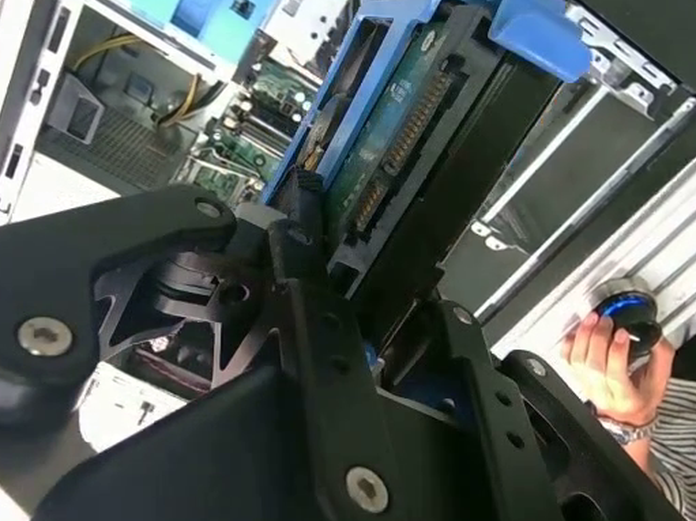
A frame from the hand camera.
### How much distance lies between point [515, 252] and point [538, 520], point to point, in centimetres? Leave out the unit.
33

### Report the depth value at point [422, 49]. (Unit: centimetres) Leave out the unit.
13

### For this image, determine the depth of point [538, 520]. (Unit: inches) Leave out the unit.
3

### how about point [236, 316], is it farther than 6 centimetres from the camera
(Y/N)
Y.

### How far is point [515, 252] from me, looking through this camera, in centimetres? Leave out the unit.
39

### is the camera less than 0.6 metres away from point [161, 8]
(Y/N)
Y.

